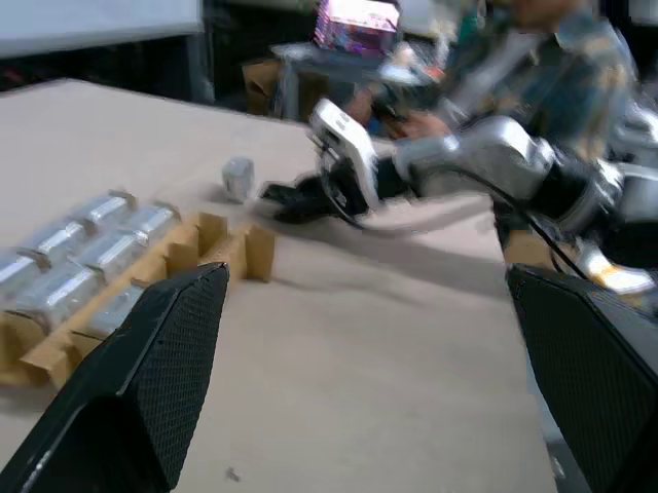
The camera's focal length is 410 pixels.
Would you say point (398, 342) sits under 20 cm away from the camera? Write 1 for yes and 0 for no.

0

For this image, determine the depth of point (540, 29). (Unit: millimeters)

828 mm

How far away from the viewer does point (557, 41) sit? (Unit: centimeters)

79.8 cm

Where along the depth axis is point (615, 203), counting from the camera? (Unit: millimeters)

338 mm

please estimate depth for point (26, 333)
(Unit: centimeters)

25.2 cm

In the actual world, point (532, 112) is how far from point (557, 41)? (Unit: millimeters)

149 mm

